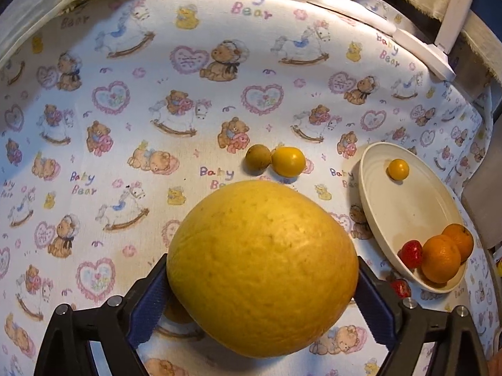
The cream plate at pixel [401, 215] is the target. Which way does the large yellow pomelo have to move in the image to reach it, right or left?
Answer:
right
Fingers open to 5 cm. Is the brownish fruit at pixel [258, 159] narrow enough for them?
Answer:
Yes
Camera-relative depth: does the large yellow pomelo move closer or farther to get to the brownish fruit at pixel [258, 159]?
Answer:
farther
In the picture, would the cream plate at pixel [401, 215] be moved right or left to get to the brownish fruit at pixel [258, 159]?
Answer:
left
In the image, is the brownish fruit at pixel [258, 159] up or down from the large yellow pomelo?
Answer:
up
Okay, so there's the yellow fruit at pixel [288, 162]. Is the large yellow pomelo closer to the camera than that, or farther?
Answer:
closer
To get to the yellow fruit at pixel [288, 162], what vertical direction in the photo does the large yellow pomelo need to move in?
Answer:
up
